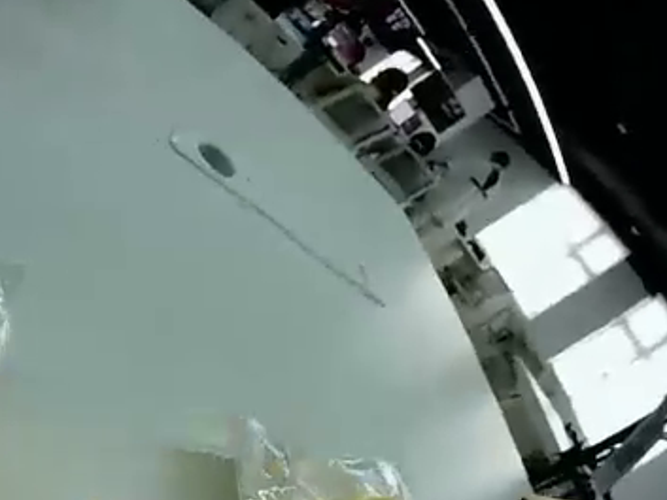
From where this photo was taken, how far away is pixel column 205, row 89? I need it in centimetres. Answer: The depth is 42.6 cm.
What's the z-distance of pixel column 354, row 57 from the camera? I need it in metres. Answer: 3.281 m, roughly.
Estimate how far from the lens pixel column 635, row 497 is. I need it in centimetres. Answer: 270.0 cm, roughly.
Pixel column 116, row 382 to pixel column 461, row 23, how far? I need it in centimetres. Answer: Just about 618.9 cm.
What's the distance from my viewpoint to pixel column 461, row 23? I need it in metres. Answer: About 4.939 m.
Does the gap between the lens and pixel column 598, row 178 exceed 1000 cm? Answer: no
